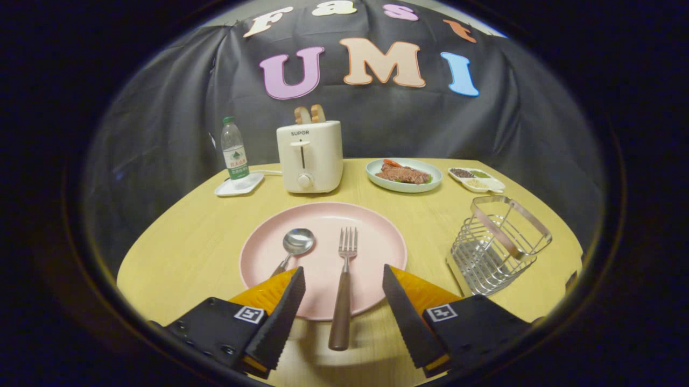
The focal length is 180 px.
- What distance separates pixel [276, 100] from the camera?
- Pixel [276, 100] is at a depth of 600 millimeters.
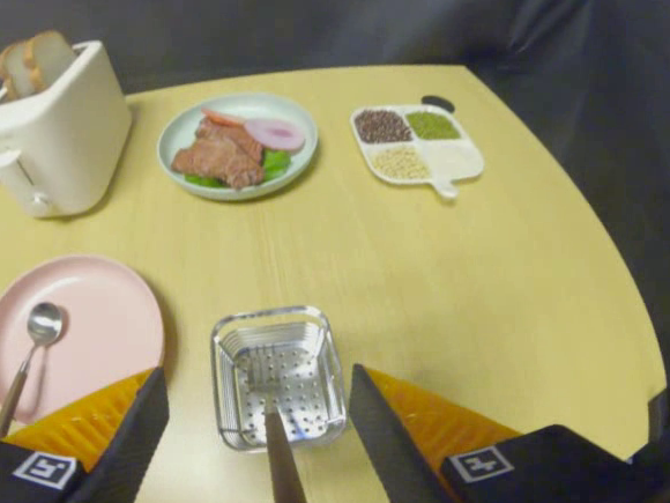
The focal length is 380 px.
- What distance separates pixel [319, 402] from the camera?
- Pixel [319, 402] is at a depth of 290 millimeters.
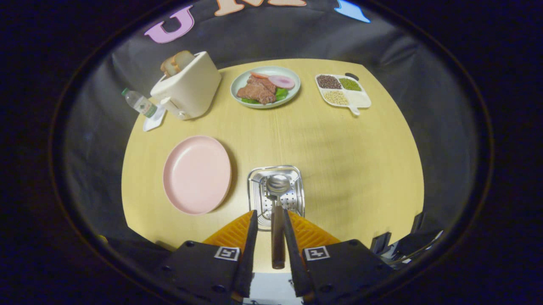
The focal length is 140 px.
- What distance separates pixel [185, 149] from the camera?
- Pixel [185, 149] is at a depth of 321 millimeters.
